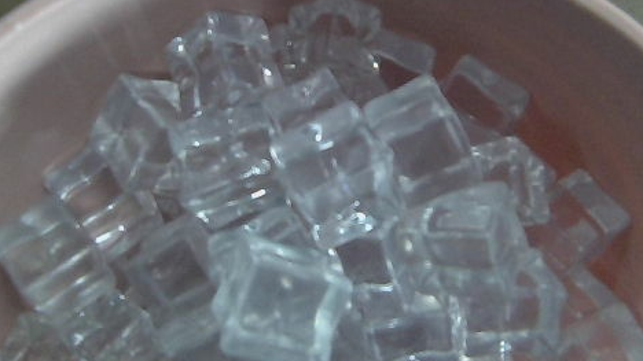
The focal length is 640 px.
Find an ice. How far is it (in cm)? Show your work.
Position in the image: (414, 120)
Edges: (397, 89), (446, 191)
Size in the image = sqrt((446 - 397)^2 + (191 - 89)^2) = 113 px
Real size: about 2.8 cm
Distance from the camera = focal length * real size / size in the image = 640 * 2.8 / 113 = 15.9 cm
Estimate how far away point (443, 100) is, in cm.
15.4
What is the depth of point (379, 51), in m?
0.165
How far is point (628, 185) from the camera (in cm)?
16.4
